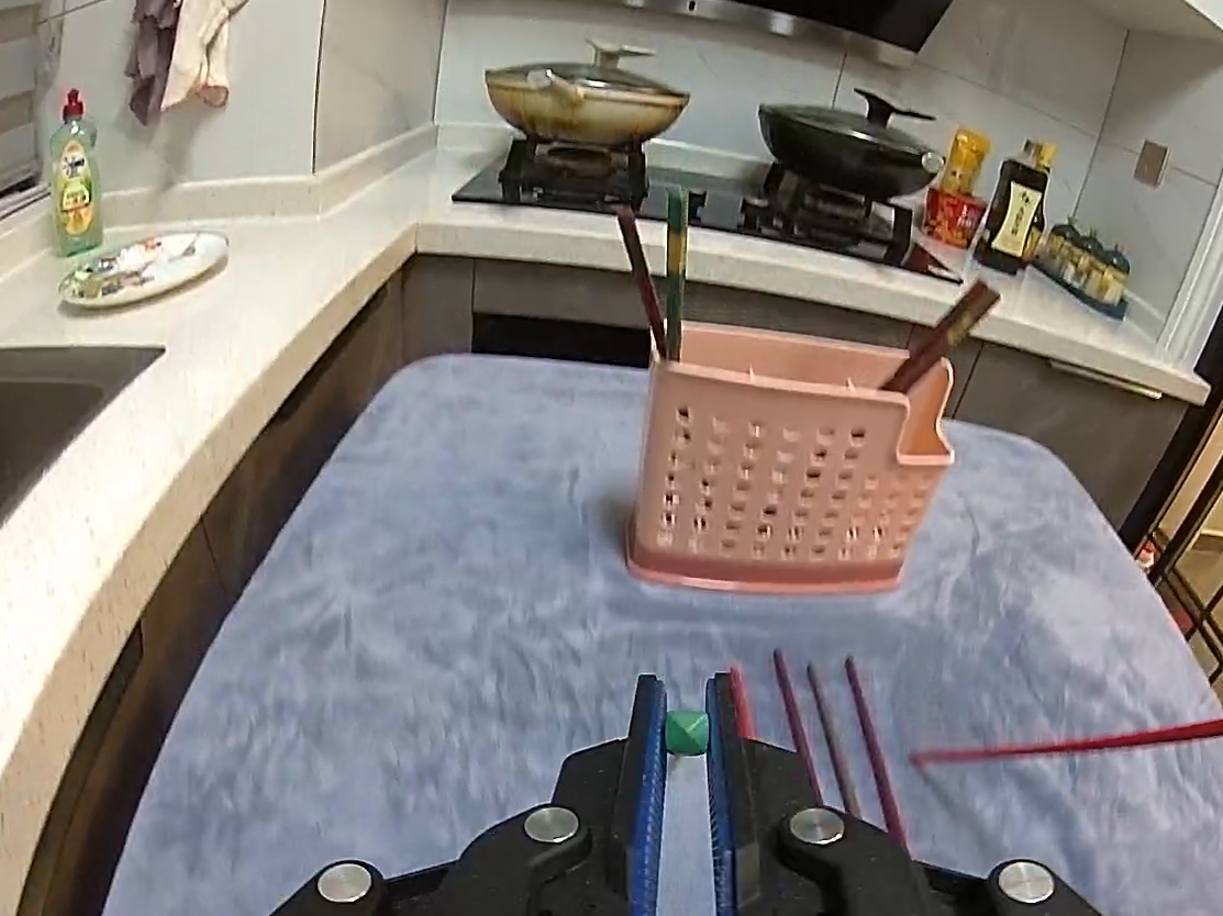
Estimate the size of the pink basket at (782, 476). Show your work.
True size ≈ 16.0 cm
Edge pixels: (778, 592), (811, 338)
Apparent size = sqrt((811 - 778)^2 + (592 - 338)^2) = 256 px
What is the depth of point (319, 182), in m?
0.68
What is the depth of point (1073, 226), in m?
1.21
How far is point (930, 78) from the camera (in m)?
1.14
